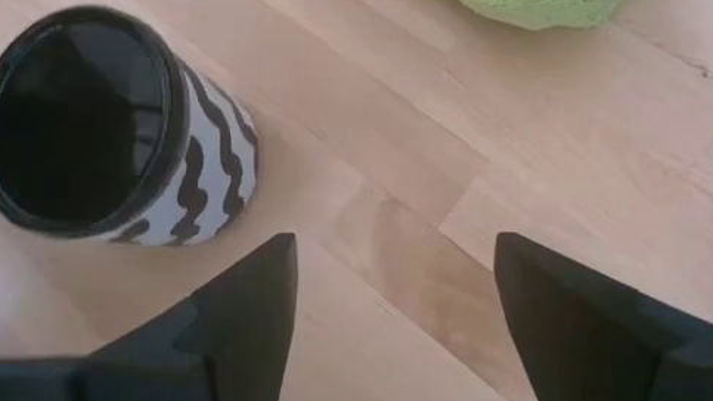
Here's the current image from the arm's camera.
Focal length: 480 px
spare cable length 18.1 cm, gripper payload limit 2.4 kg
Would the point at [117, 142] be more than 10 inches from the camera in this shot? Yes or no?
no

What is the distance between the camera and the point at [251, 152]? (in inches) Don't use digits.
eleven inches

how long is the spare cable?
The spare cable is 18.1 cm long.

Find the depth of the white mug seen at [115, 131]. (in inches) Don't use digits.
eight inches

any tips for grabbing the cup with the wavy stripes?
Grip it gently around the sides and keep it upright in case there's liquid inside.

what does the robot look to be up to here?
The open gripper seems to be hovering over the table, perhaps to pick something up, but the exact task isn't clear.

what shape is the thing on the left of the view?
It's roughly cylindrical, with a round top.

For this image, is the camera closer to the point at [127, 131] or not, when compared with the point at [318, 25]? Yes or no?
yes

